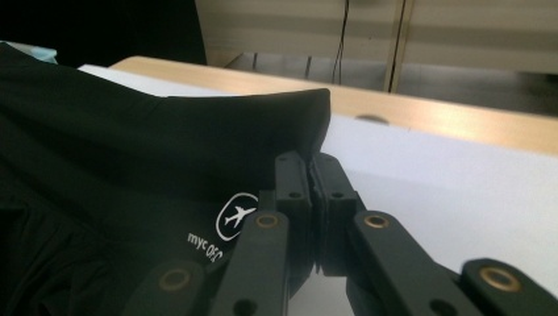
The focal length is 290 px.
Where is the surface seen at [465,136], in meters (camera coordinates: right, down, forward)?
(0.208, -0.024, 0.317)

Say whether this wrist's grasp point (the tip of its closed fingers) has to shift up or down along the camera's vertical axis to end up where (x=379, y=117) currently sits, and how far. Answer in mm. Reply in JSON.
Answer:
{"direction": "up", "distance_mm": 57}

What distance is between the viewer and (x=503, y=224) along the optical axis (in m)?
0.211

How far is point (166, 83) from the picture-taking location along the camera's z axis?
44.9 cm

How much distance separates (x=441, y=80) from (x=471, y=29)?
47.1 centimetres

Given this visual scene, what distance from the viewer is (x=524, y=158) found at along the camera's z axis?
0.842 ft

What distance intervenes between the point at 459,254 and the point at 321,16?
1.325 metres

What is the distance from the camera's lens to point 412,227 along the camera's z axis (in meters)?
0.218

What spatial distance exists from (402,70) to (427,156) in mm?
1232

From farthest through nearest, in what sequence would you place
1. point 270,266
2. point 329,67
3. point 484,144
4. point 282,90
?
point 329,67 → point 282,90 → point 484,144 → point 270,266

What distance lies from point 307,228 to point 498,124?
0.355m

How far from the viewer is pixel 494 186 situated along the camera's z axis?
0.238 metres

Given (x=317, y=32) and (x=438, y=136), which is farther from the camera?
(x=317, y=32)

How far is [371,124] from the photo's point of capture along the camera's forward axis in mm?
319

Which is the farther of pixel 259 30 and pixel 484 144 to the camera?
pixel 259 30

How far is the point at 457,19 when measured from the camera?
1.135 m

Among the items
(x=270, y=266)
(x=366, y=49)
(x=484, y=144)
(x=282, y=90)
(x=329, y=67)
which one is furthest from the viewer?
(x=329, y=67)

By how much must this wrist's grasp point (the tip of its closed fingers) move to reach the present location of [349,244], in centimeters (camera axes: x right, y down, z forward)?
(0.9, 1.6, -3.9)

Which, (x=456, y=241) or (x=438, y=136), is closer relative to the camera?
(x=456, y=241)

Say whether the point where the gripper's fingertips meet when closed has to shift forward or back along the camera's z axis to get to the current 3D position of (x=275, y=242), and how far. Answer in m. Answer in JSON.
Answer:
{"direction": "back", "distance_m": 0.050}

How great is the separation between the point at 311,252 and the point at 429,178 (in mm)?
210

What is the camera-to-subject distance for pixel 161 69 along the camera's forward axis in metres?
0.545

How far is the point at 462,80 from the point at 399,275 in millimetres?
1855

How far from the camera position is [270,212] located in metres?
0.073

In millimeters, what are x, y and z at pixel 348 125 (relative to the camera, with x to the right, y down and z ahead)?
(78, -36, 320)

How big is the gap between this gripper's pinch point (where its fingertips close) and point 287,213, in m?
0.037

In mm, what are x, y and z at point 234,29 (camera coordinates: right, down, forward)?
(-232, -682, 1521)
